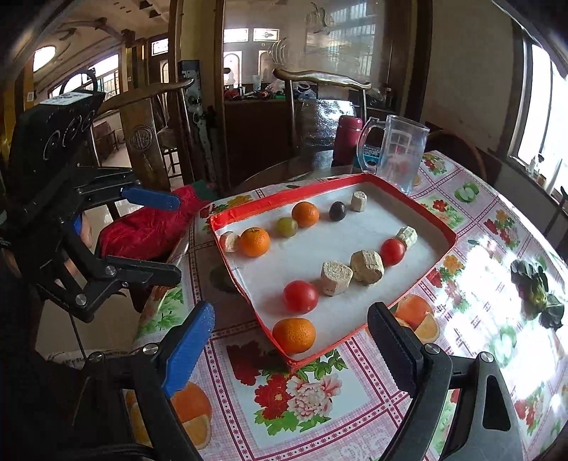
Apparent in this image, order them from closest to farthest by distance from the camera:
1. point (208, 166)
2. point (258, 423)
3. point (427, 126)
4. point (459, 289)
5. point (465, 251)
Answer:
point (258, 423)
point (459, 289)
point (465, 251)
point (208, 166)
point (427, 126)

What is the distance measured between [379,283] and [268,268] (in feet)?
0.42

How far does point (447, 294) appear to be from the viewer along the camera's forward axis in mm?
218

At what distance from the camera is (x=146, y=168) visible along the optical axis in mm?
610

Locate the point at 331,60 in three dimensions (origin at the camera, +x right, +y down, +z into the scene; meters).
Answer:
(0.319, -1.420, 1.217)

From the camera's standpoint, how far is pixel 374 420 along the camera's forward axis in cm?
12.6

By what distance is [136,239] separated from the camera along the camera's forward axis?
1.690ft

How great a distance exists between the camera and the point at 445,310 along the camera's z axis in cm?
20.2

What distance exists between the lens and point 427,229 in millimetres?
295

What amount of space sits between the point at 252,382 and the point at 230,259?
140 millimetres

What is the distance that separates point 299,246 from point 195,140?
1.12 metres

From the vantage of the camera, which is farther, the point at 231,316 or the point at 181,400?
the point at 231,316

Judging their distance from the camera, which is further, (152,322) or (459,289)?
(459,289)

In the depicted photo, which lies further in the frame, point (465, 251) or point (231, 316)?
point (465, 251)

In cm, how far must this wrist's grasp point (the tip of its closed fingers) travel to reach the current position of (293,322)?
4.1

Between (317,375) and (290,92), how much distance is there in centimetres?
78.8

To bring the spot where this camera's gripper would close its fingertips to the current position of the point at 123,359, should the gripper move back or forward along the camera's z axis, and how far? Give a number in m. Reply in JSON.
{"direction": "back", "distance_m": 0.070}

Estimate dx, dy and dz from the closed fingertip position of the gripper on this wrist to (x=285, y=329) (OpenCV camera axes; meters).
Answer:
(-0.004, 0.029, 0.029)

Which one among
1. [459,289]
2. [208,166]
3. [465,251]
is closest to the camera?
[459,289]

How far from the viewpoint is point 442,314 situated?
198 millimetres

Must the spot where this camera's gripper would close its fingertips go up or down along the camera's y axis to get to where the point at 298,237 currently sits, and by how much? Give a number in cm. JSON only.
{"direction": "up", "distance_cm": 4.6}

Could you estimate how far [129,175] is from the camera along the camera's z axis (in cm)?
16.5

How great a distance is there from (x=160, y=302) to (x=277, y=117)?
1.12 metres

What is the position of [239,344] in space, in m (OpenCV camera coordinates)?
(-0.045, 0.090, 0.178)

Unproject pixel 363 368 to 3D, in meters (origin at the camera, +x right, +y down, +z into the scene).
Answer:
(0.065, 0.109, 0.162)

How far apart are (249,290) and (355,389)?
14.1 cm

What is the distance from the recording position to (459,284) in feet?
0.75
